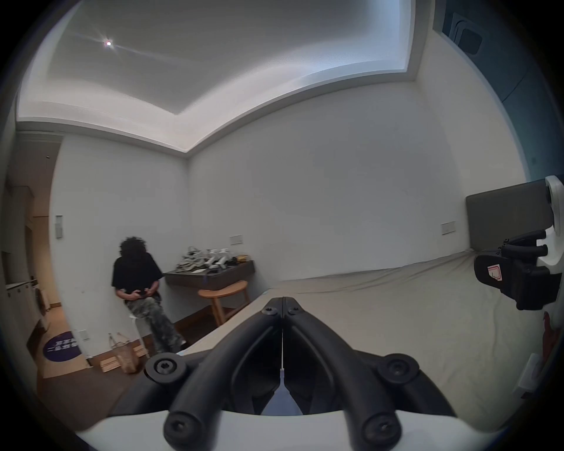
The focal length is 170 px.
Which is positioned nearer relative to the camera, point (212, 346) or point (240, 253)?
point (212, 346)

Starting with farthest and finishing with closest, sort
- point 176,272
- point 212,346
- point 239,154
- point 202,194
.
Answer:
point 202,194 > point 239,154 > point 176,272 > point 212,346

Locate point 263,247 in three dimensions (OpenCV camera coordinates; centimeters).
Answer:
(-20.4, 22.8, 175.0)

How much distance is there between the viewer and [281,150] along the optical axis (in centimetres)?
162.2

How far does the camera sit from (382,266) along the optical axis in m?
1.29

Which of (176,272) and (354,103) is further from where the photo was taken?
(176,272)

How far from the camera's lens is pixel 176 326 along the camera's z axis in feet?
5.10

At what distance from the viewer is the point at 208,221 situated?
2058mm

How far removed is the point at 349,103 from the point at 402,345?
1943 mm

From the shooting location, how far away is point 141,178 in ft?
4.98

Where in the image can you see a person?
[137, 284]

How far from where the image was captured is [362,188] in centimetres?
134.3

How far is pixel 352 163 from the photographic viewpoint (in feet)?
4.47

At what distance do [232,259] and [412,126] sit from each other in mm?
2240

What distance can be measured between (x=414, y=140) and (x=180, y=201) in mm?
2853

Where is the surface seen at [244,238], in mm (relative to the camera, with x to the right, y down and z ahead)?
(-424, 136, 1839)

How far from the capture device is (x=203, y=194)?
208.1 centimetres

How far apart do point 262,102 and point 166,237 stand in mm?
1991
